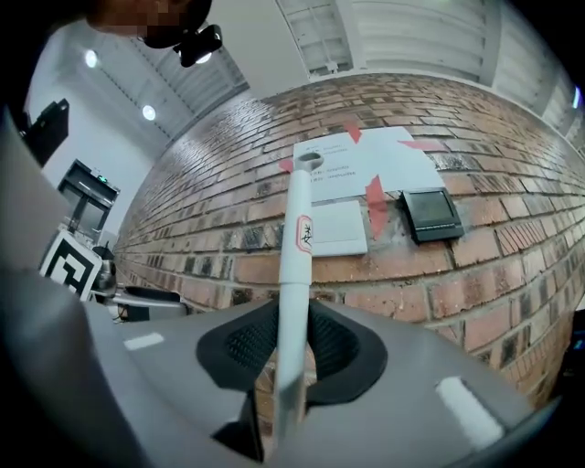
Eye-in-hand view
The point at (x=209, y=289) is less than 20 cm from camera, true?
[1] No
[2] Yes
1
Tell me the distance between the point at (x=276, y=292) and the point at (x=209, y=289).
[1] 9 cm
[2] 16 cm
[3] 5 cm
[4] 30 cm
2
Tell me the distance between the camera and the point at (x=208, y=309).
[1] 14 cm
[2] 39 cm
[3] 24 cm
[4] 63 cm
3
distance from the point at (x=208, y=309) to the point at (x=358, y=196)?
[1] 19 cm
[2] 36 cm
2
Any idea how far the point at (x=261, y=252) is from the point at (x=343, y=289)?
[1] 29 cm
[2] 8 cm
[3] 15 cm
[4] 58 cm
3
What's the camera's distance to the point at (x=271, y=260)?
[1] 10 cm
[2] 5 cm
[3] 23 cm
3
